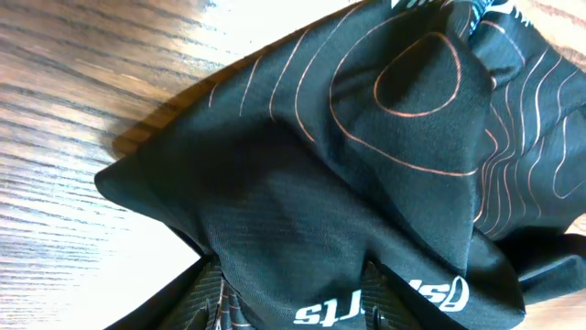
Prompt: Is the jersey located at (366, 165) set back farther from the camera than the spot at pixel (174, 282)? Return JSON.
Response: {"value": true}

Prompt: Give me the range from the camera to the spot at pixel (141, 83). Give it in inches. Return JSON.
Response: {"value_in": 3.6}

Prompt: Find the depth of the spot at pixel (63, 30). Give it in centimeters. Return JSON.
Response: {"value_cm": 7.9}

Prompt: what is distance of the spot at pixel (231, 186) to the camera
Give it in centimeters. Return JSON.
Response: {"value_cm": 9.2}

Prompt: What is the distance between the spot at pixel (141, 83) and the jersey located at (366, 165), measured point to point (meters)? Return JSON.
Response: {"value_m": 0.075}

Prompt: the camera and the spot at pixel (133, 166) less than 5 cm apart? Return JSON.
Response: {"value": false}

